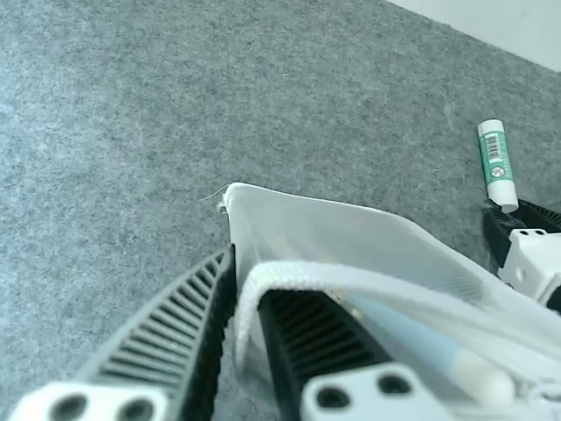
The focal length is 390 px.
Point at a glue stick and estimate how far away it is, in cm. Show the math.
Location: (501, 190)
Edges: (487, 120), (505, 213)
Size in the image = sqrt((505 - 487)^2 + (213 - 120)^2) = 95 px
Actual size: about 9.7 cm
Depth = focal length * actual size / size in the image = 390 * 9.7 / 95 = 39.8 cm
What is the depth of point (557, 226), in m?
0.328
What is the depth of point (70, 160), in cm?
31.8
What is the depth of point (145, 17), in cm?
39.2
